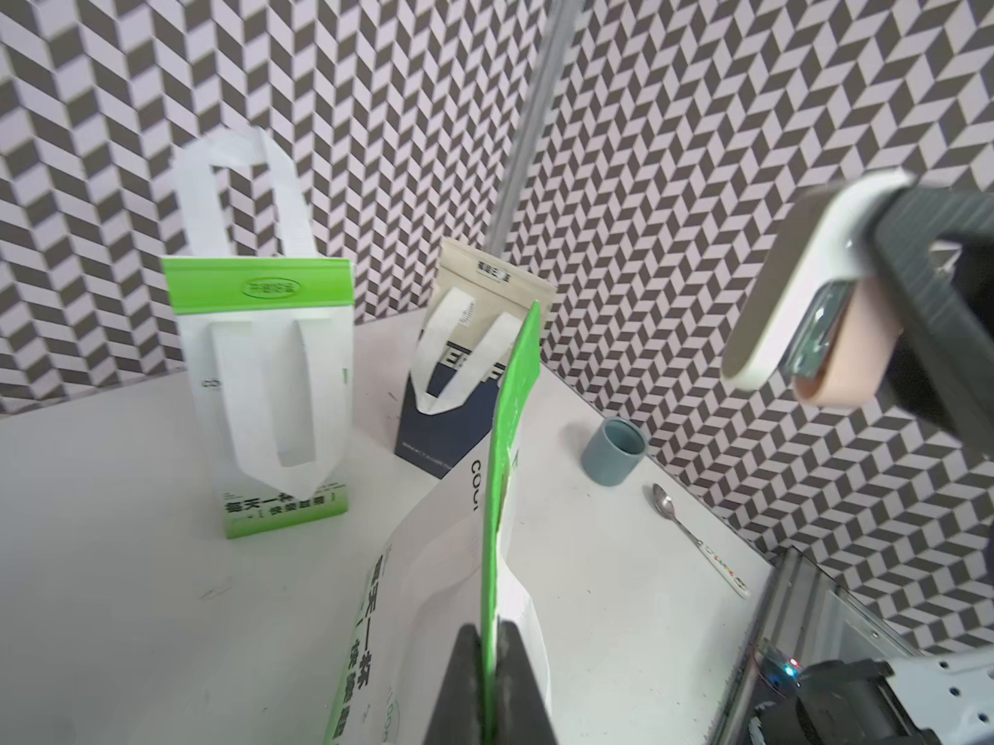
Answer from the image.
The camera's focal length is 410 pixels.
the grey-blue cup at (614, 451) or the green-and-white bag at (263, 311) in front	green-and-white bag
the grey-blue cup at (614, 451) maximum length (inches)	3.9
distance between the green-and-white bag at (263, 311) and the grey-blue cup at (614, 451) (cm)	46.2
